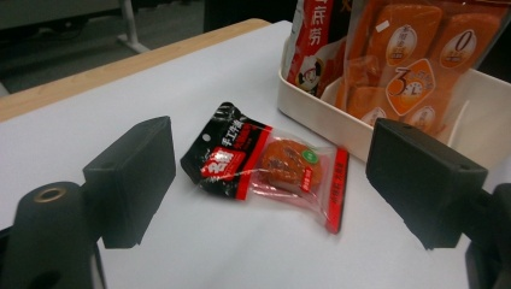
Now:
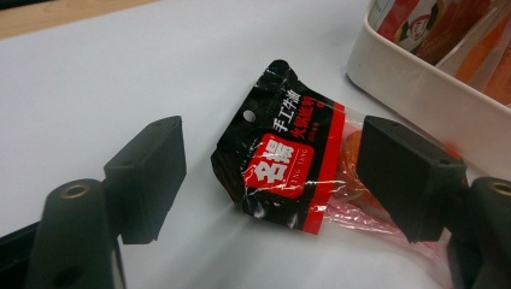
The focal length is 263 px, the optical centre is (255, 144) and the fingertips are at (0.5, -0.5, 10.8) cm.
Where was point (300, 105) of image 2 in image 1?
[242, 129]
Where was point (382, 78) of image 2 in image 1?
[296, 108]
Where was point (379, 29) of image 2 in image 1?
[287, 78]
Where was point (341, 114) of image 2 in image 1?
[266, 133]
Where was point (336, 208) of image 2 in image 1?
[255, 184]
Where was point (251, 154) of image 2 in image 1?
[206, 159]
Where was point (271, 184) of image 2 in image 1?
[216, 174]
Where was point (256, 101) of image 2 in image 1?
[211, 129]
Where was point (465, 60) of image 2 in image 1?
[338, 94]
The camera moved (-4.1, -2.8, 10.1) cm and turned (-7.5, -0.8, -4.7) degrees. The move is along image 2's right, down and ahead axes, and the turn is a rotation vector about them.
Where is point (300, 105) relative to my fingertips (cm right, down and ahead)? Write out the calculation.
Match in image 1: (242, 129)
Lens distortion: small
With the camera's turn undone = (242, 129) rotated by (7.5, 0.8, 4.7) degrees = (248, 93)
Parallax in x = 248 - 300 = -52 px
Pixels from centre = 248 - 255 = -7 px
Depth = (focal length * move right - pixels from centre * move ahead) / parallax = (263 * (-4.1) - (-7) * 10.1) / (-52) = (-1078.3 - (-70.7)) / (-52) = -1007.6 / (-52) = 19.4 cm
Right of the camera = (x - centre x) * depth / focal length = (300 - 255) * 19.4 / 263 = 3.3 cm
Down from the camera = (y - centre y) * depth / focal length = (105 - 144) * 19.4 / 263 = -2.9 cm
From the fingertips = (right, down, depth) - fingertips = (3.3, -2.9, 19.4) - (0.5, -0.5, 10.8) = (2.8, -2.4, 8.6) cm
Would the fingertips close on that exact spot? no
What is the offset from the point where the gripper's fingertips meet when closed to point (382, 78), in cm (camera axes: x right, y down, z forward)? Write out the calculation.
Match in image 1: (296, 108)
Lens distortion: small
With the camera's turn undone = (296, 108) rotated by (7.5, 0.8, 4.7) degrees = (305, 76)
Parallax in x = 305 - 382 = -77 px
Pixels from centre = 305 - 255 = 50 px
Depth = (focal length * move right - pixels from centre * move ahead) / parallax = (263 * (-4.1) - 50 * 10.1) / (-77) = (-1078.3 - 505) / (-77) = -1583.3 / (-77) = 20.6 cm
Right of the camera = (x - centre x) * depth / focal length = (382 - 255) * 20.6 / 263 = 9.9 cm
Down from the camera = (y - centre y) * depth / focal length = (78 - 144) * 20.6 / 263 = -5.2 cm
From the fingertips = (right, down, depth) - fingertips = (9.9, -5.2, 20.6) - (0.5, -0.5, 10.8) = (9.4, -4.7, 9.8) cm
Would the fingertips close on that exact spot? no
